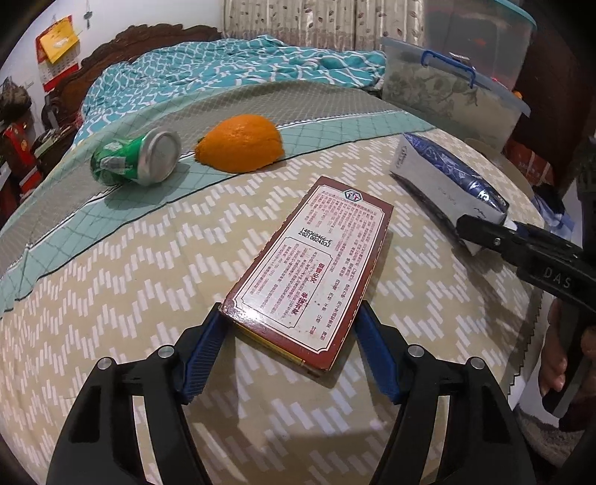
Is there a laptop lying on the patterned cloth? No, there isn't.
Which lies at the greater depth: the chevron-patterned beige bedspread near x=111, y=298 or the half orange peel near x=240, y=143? half orange peel
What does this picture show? A gripper reaches toward a printed box with a dark red border on a patterned cloth, with a green can, a piece of orange peel and another package nearby.
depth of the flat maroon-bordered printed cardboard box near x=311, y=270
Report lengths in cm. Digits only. 11.5
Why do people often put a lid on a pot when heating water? To keep heat in so it boils faster.
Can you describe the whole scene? A beige, teal and grey patterned cloth holds a few small items, including a printed box, a crumpled can and some orange peel, with a black and blue gripper in front. A second black gripper is held by a hand at the right. Behind are a wooden headboard, a turquoise and white patterned cover, curtains and clear plastic storage containers.
